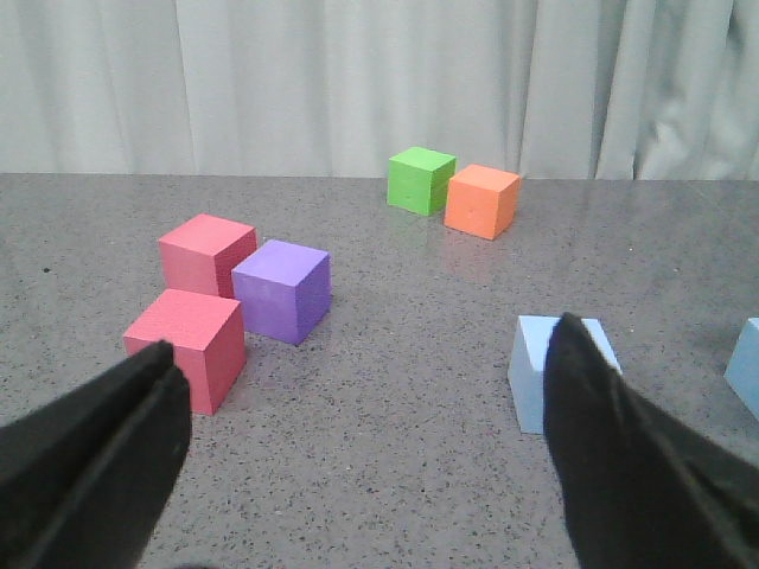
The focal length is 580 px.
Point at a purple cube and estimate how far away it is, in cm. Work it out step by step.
Pixel: (282, 288)
Edges: (269, 336), (291, 243)
Size in pixels = sqrt((291 - 269)^2 + (336 - 243)^2) = 96 px
True size: about 8.2 cm
Depth = focal length * true size / size in pixels = 580 * 8.2 / 96 = 49.5 cm
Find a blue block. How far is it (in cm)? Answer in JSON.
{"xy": [531, 370], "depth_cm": 38.4}
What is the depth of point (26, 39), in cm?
70.0
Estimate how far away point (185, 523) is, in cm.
34.5
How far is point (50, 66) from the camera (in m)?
0.717
